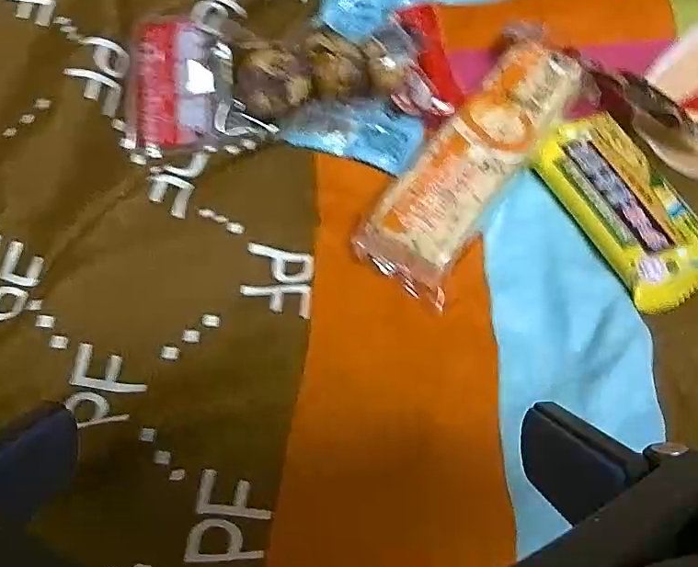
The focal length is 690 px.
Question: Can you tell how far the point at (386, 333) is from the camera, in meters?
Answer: 0.25 meters.

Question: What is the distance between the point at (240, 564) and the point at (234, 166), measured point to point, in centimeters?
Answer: 17 centimeters.

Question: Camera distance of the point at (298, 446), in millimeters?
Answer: 212 millimeters.

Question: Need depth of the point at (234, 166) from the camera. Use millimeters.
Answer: 283 millimeters.

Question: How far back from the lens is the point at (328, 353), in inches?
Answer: 9 inches.

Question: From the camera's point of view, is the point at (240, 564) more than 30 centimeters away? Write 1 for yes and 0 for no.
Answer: 0

